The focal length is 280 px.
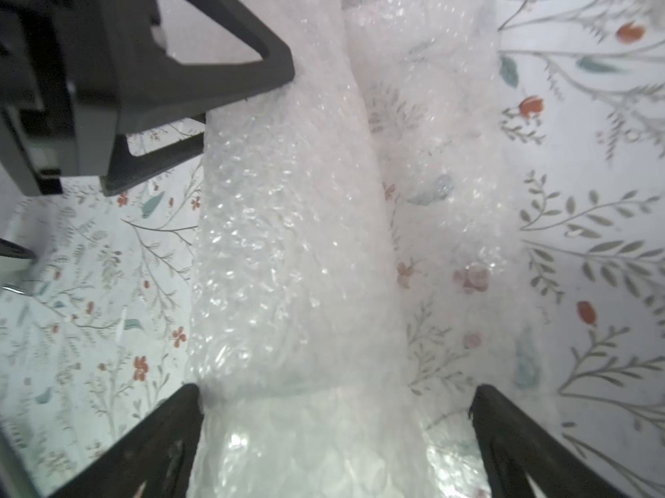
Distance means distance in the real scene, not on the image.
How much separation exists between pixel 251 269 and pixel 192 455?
0.058m

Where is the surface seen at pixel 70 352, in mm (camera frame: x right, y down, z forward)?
(-255, 94, 278)

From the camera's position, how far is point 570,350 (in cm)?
12.3

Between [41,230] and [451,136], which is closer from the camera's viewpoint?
[451,136]

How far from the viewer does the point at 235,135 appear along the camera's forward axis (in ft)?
0.396

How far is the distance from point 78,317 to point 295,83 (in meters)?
0.314

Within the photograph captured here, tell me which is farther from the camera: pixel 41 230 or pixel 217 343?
pixel 41 230

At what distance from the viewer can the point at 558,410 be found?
0.395ft

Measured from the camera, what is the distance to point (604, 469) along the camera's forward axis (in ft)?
0.364

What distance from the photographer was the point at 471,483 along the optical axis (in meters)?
0.128

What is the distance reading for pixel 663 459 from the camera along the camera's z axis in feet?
0.345

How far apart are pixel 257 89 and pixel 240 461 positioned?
122mm

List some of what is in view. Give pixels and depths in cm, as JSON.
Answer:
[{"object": "bubble-wrap roll", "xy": [288, 259], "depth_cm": 10.2}]

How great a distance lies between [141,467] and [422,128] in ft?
0.621

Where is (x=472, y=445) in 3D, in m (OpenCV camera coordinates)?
(0.066, 0.086, 0.131)

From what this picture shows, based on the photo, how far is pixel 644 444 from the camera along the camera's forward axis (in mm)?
108

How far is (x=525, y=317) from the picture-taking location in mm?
132

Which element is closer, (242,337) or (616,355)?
(242,337)
